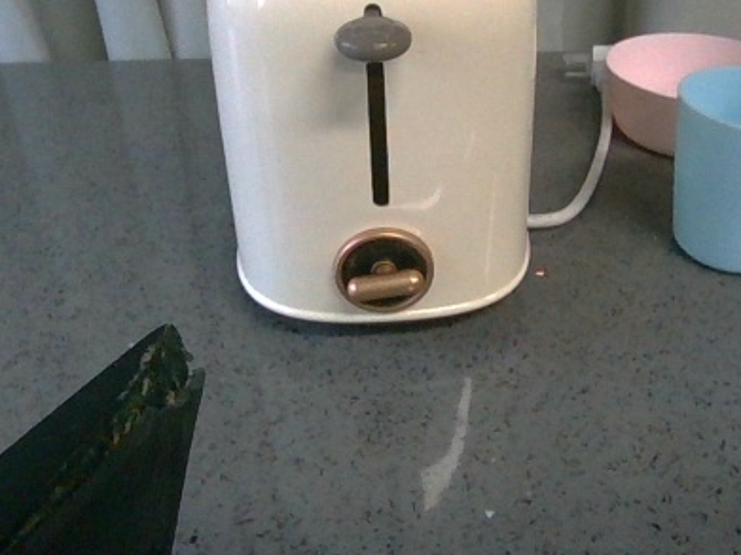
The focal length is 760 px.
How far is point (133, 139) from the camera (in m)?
0.494
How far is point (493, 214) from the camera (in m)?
0.297
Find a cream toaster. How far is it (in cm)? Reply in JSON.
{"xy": [372, 50], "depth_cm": 22.9}
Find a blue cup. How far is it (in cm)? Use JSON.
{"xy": [730, 203], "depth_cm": 34.2}
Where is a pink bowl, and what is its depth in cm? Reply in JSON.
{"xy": [645, 65], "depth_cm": 52.2}
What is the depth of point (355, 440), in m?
0.277
